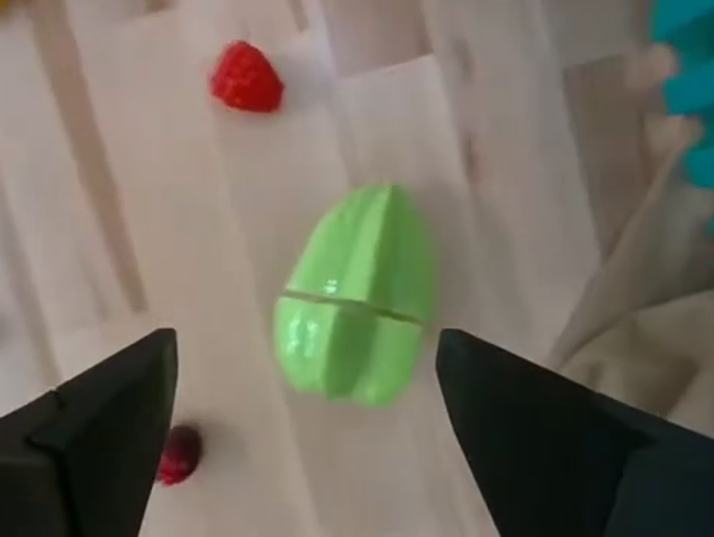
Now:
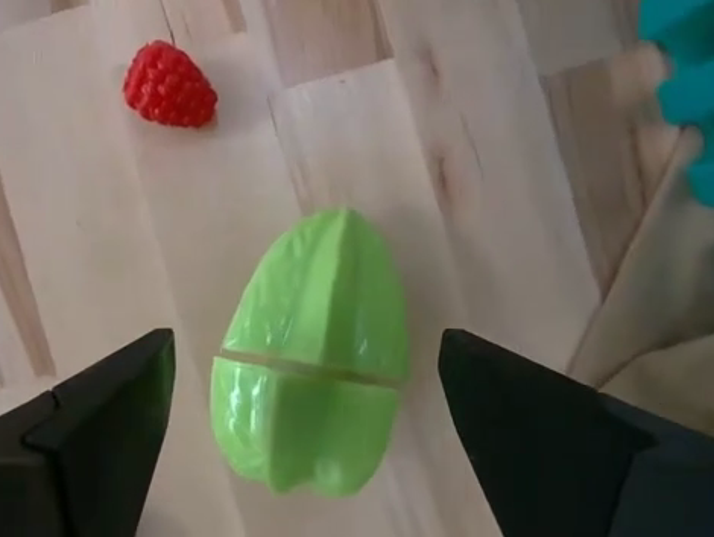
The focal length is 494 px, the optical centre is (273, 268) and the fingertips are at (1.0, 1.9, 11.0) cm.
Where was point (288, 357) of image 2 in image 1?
[339, 298]
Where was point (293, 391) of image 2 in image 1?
[343, 324]
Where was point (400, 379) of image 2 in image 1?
[426, 320]
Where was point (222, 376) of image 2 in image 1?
[285, 308]
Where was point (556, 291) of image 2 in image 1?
[563, 255]
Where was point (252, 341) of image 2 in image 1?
[310, 284]
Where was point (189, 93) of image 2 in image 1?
[263, 85]
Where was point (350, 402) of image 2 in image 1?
[387, 334]
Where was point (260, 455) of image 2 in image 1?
[314, 374]
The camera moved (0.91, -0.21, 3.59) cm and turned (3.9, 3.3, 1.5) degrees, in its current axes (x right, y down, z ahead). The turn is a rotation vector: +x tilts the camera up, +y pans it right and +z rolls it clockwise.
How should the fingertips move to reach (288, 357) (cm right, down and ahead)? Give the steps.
In image 1: (339, 298)
Lens distortion: small
Corrected for the turn = (339, 298) rotated by (-3.9, -3.3, -1.5) degrees = (312, 330)
Disparity in y = 330 − 357 = -27 px
Pixels from centre = 330 − 268 = 62 px
Depth = (focal length × move down − pixels from centre × move ahead) ÷ disparity = (494 × (-0.21) − 62 × 3.59) ÷ (-27) = (-103.74 − 222.58) ÷ (-27) = -326.32 ÷ (-27) = 12.1 cm
Right of the camera = (x − centre x) × depth ÷ focal length = (288 − 273) × 12.1 ÷ 494 = 0.4 cm
Down from the camera = (y − centre y) × depth ÷ focal length = (357 − 268) × 12.1 ÷ 494 = 2.2 cm
Offset = (right, down, depth) − fingertips = (0.4, 2.2, 12.1) − (1.0, 1.9, 11.0) = (-0.6, 0.3, 1.1) cm
If I closed now, would that point be between the fingertips? maybe
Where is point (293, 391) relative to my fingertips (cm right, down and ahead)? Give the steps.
In image 1: (343, 324)
Lens distortion: small
Corrected for the turn = (343, 324) rotated by (-3.9, -3.3, -1.5) degrees = (317, 356)
Disparity in y = 356 − 391 = -35 px
Pixels from centre = 356 − 268 = 88 px
Depth = (focal length × move down − pixels from centre × move ahead) ÷ disparity = (494 × (-0.21) − 88 × 3.59) ÷ (-35) = (-103.74 − 315.92) ÷ (-35) = -419.66 ÷ (-35) = 12.0 cm
Right of the camera = (x − centre x) × depth ÷ focal length = (293 − 273) × 12.0 ÷ 494 = 0.5 cm
Down from the camera = (y − centre y) × depth ÷ focal length = (391 − 268) × 12.0 ÷ 494 = 3.0 cm
Offset = (right, down, depth) − fingertips = (0.5, 3.0, 12.0) − (1.0, 1.9, 11.0) = (-0.5, 1.1, 1.0) cm
If I closed now, would that point be between the fingertips? maybe
